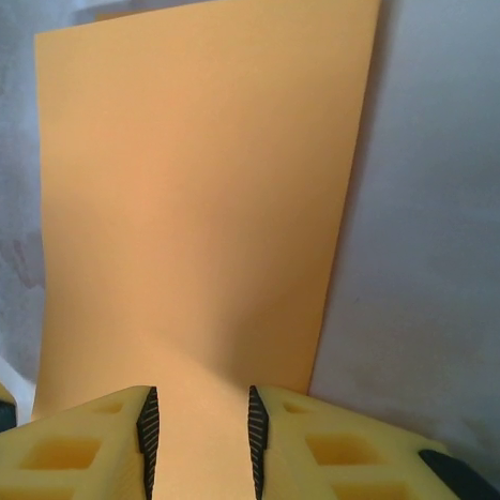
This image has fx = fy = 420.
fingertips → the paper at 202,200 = 47 mm
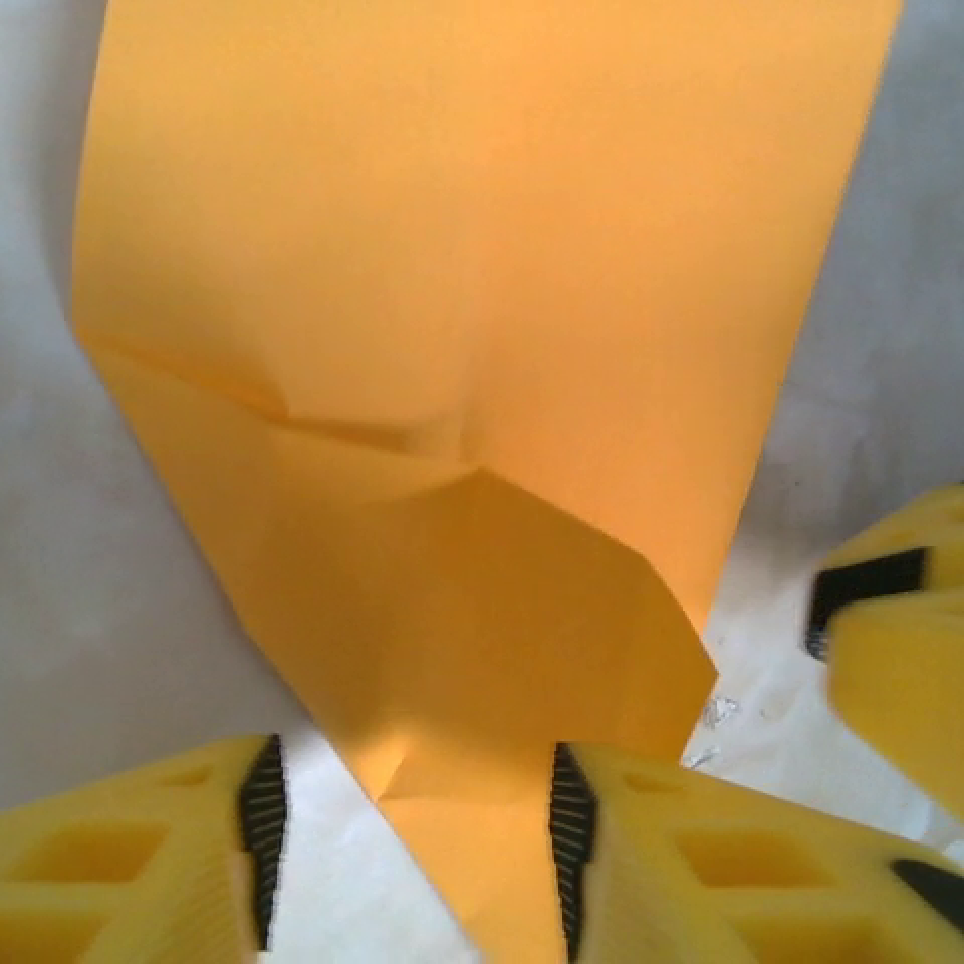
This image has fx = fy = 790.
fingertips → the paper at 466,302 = 64 mm
